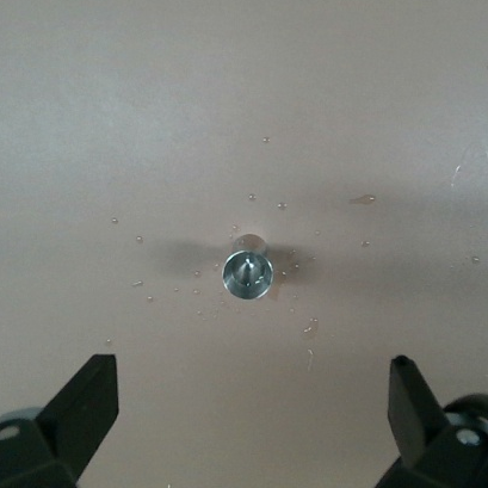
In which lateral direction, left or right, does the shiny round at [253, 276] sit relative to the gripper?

Should be left.

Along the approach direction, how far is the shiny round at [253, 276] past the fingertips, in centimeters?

28.8 centimeters along the approach axis.

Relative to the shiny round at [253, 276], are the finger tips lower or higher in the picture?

The finger tips are lower in the picture.

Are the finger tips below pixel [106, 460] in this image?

No.

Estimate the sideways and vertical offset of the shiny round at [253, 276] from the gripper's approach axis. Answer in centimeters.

Go 1.9 centimeters to the left and 3.1 centimeters down.

